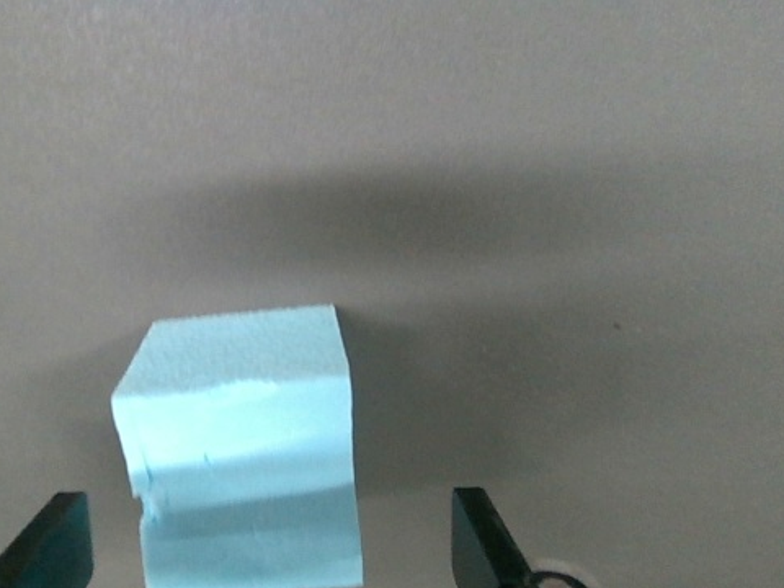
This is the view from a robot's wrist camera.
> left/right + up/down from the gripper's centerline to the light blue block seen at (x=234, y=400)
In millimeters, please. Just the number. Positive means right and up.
(-8, 39)
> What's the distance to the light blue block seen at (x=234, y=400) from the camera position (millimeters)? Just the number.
147
